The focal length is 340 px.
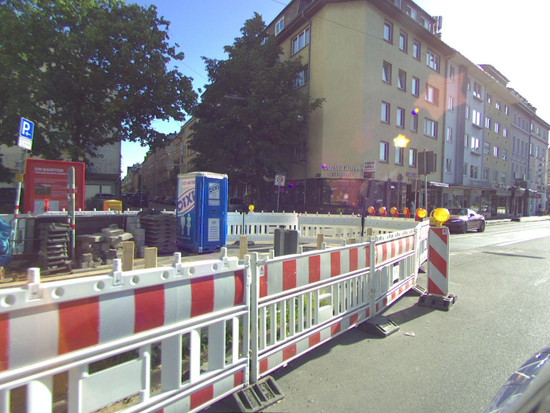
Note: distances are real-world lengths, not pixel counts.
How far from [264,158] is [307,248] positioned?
11.9 meters

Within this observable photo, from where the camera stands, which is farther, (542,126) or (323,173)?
(542,126)

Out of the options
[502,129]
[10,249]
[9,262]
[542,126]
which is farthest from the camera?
[542,126]

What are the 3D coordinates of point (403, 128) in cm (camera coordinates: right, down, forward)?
(949, -559, 2606)

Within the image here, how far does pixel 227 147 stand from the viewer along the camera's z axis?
21242 mm

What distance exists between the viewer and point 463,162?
110 feet

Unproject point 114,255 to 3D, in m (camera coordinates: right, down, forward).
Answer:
(-3.75, 1.09, 7.77)

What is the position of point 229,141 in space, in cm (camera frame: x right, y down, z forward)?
(-290, -392, 2118)

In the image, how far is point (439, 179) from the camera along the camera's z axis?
30717 mm

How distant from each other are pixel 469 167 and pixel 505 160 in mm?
11594

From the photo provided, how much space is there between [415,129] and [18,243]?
26.8m

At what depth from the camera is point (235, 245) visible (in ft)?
37.4

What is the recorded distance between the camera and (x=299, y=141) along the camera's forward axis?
2594cm

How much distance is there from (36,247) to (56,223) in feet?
3.35

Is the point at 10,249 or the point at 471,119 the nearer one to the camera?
the point at 10,249

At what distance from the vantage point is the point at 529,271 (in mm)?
8094

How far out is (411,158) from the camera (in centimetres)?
2745

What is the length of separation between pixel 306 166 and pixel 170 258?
17229 mm

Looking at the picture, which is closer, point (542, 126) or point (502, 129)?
point (502, 129)

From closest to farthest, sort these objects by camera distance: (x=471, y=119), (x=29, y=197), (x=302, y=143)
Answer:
(x=29, y=197) < (x=302, y=143) < (x=471, y=119)

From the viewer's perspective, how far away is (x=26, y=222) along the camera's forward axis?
291 inches

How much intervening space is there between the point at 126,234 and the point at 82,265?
3.78ft

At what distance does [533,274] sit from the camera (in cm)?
786
